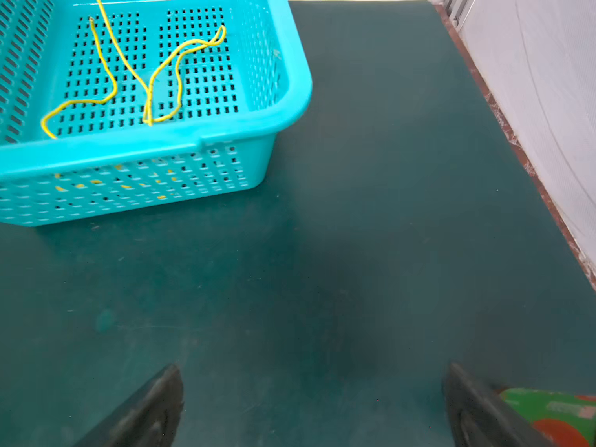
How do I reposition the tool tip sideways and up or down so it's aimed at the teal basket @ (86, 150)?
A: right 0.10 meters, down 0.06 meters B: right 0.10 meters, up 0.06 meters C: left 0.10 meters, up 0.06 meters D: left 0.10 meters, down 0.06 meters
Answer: C: left 0.10 meters, up 0.06 meters
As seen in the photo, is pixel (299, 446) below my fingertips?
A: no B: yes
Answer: B: yes
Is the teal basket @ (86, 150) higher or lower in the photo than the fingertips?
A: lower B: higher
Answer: B: higher
